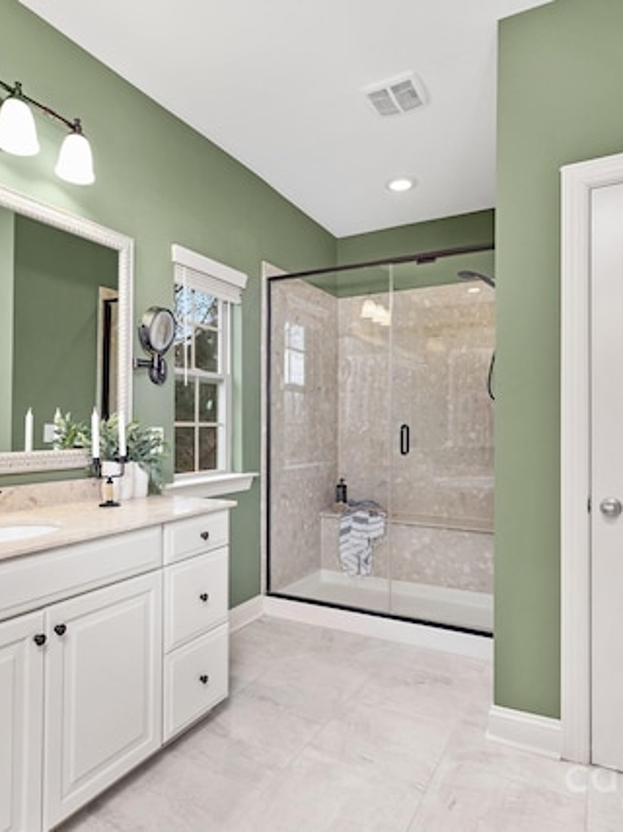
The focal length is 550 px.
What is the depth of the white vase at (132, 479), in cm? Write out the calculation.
Endpoints: (131, 461), (131, 499)
Real size ≈ 16.2 cm
Size in pixels = 499 − 461 = 38 px
Depth = focal length × real size ÷ size in pixels = 550 × 16.2 ÷ 38 = 234.5 cm
